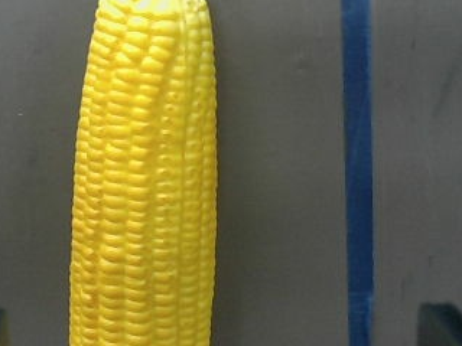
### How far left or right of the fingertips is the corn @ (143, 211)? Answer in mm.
16 millimetres to the left

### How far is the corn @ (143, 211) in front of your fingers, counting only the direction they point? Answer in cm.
4.9 centimetres

